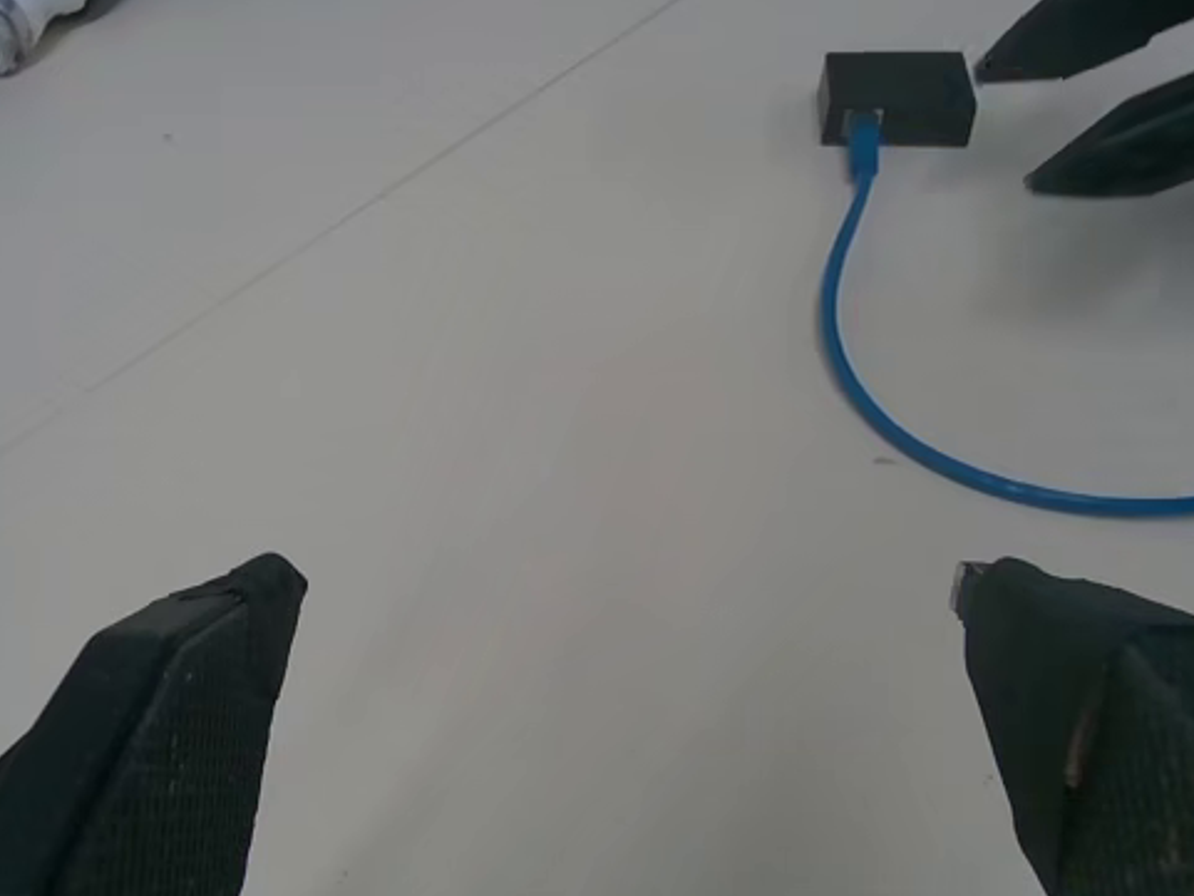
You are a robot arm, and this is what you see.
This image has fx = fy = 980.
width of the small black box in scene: 52mm
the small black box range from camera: 335mm
